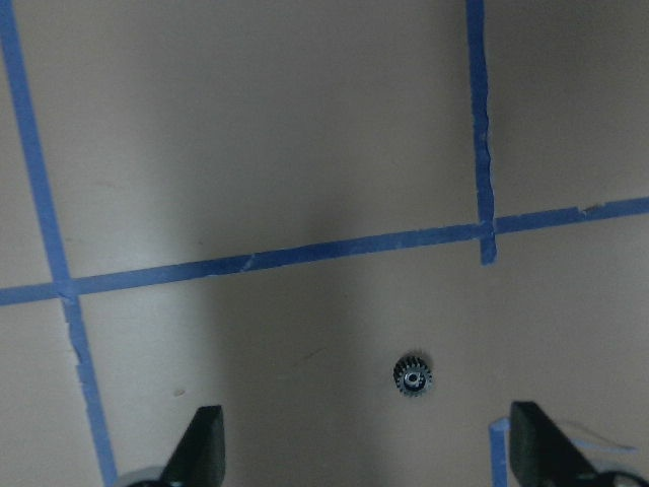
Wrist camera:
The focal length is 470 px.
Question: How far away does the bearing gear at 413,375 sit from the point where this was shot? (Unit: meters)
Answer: 0.287 meters

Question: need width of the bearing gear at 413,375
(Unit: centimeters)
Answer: 2.3 centimeters

